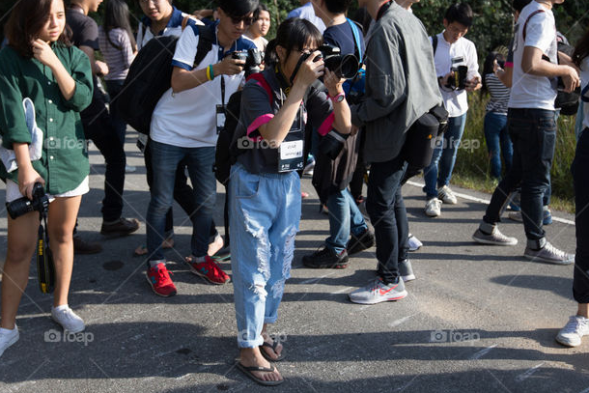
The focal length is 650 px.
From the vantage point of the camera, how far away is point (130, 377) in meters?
3.30

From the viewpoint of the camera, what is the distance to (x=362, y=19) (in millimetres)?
5768

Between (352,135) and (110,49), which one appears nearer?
(352,135)

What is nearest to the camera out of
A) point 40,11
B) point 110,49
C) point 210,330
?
point 40,11

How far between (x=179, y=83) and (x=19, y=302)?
163 cm

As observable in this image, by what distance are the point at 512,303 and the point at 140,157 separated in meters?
5.16

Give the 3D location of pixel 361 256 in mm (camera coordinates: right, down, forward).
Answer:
(501, 449, 4998)

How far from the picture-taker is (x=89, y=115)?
15.4 feet

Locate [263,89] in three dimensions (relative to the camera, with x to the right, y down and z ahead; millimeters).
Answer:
(-150, -508, 3060)

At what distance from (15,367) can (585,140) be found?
127 inches

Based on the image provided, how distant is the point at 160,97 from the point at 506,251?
2.91 metres

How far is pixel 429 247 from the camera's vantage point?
206 inches

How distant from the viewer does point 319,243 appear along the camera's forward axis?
5.24 meters

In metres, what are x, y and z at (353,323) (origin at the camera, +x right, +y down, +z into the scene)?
(0.35, 0.75, 3.93)

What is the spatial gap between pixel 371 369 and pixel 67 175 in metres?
1.89

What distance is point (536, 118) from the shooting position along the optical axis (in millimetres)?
4745

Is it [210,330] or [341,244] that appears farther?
[341,244]

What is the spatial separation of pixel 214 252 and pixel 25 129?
1.98 meters

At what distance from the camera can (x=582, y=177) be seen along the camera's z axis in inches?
139

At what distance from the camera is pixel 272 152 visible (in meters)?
3.06

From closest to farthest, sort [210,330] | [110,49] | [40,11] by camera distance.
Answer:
1. [40,11]
2. [210,330]
3. [110,49]

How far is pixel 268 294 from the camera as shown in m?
3.37
